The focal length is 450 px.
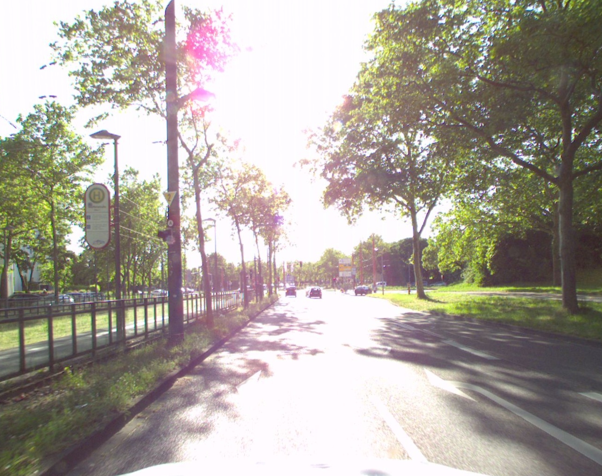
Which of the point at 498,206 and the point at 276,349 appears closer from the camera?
the point at 276,349

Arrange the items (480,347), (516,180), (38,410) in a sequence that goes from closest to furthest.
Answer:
(38,410), (480,347), (516,180)

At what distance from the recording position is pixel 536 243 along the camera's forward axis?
4134cm

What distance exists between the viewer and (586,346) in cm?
1072

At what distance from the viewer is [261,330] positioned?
15.8 m

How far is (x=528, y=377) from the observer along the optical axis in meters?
7.42

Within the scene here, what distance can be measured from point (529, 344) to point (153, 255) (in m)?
68.8

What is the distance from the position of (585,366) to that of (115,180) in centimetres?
992

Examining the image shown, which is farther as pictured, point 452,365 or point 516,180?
point 516,180

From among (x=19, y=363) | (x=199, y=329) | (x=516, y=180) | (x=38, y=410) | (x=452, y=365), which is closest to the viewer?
(x=38, y=410)

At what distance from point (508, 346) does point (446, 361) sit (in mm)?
3030

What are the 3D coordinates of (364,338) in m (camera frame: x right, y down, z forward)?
(1.78, 2.85, 12.72)

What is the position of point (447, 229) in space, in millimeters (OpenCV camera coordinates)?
(12666, -639, 40061)

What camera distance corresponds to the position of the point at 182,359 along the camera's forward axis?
26.6 ft

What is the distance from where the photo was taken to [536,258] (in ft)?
134

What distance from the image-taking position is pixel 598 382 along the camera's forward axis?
6.94 m

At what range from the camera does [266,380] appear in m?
7.27

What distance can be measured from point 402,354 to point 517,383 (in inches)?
123

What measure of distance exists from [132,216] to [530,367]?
35.8m

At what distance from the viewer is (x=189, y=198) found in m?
26.6

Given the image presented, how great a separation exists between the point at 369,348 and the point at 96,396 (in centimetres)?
702

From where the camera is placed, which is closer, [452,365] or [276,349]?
[452,365]

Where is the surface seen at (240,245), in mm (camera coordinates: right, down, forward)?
(-4715, 605, 34461)
